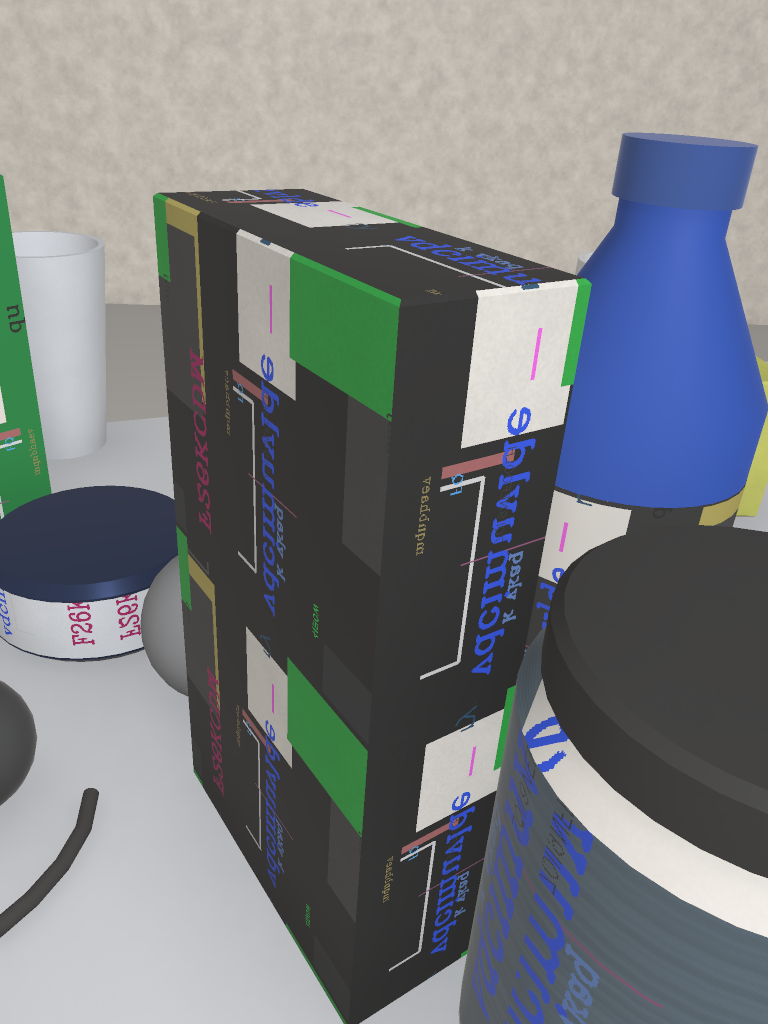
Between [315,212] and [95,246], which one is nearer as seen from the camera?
[315,212]

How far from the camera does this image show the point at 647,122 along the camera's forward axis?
10.637 feet

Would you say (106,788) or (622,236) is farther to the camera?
(106,788)

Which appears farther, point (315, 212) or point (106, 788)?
point (106, 788)

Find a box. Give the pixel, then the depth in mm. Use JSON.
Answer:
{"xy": [358, 552], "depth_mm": 139}

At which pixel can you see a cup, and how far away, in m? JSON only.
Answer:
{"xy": [66, 336], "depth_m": 0.421}

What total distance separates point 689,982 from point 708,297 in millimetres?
139

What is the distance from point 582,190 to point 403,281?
355.7cm

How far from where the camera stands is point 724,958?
116 mm

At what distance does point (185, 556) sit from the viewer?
22.0 centimetres

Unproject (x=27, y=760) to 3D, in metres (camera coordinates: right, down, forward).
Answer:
(-0.104, 0.073, 0.240)

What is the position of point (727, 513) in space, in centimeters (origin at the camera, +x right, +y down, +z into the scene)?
(8.7, 0.0, 20.8)

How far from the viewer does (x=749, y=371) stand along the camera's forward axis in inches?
7.71

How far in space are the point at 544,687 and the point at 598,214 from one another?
3.59m

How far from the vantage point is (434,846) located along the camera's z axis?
0.599 feet

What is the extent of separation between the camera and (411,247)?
0.475 feet

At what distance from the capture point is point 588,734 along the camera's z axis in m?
0.13

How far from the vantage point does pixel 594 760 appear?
126mm

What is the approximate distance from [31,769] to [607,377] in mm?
213
